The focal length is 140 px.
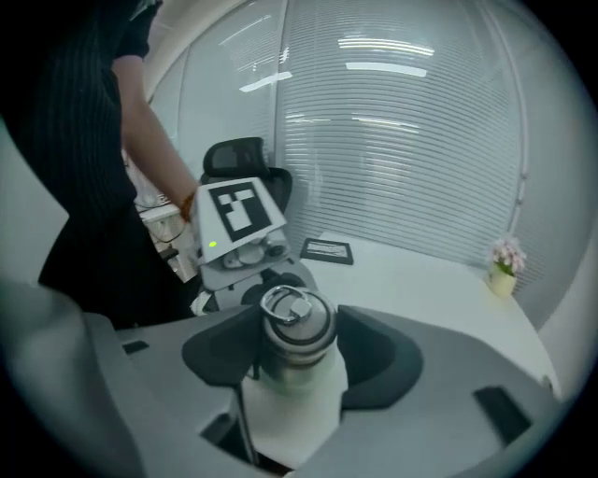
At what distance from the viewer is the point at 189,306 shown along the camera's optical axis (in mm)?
496

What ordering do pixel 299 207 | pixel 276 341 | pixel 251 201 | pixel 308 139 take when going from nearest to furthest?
1. pixel 276 341
2. pixel 251 201
3. pixel 308 139
4. pixel 299 207

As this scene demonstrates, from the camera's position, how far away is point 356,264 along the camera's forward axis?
1.252 feet

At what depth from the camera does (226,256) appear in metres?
0.12

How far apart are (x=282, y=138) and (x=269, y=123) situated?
0.293 feet

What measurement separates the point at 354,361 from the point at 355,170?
54.8 cm

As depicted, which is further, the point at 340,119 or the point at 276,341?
the point at 340,119

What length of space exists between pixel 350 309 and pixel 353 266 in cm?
31.8

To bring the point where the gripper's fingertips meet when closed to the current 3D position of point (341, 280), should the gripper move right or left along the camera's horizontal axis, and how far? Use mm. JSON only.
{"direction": "right", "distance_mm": 106}

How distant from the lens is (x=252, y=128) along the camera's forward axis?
0.55 m

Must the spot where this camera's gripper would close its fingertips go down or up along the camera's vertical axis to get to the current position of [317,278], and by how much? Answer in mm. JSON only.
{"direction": "down", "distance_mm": 46}

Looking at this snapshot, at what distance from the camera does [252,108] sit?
512 mm

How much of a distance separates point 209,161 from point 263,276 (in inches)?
24.64

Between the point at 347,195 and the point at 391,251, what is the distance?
0.27m

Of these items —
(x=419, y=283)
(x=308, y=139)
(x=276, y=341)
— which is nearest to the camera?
(x=276, y=341)

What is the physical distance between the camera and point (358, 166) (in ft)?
1.52

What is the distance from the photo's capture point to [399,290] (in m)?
0.29

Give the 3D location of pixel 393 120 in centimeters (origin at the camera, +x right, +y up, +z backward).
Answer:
(31.8, 39.5, -34.4)

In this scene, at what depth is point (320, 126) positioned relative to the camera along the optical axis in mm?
460

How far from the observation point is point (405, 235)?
1.519 ft

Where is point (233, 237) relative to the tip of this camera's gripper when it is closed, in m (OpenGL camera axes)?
(-0.050, 0.053, -0.007)

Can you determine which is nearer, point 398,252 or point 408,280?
point 408,280

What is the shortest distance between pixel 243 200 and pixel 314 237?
526mm

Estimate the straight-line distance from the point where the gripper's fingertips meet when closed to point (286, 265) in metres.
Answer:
0.07

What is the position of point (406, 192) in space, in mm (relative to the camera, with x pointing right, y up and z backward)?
(376, 156, -416)

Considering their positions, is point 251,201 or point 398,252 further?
point 398,252

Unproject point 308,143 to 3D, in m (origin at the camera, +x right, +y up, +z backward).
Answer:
(0.035, 0.377, -0.506)
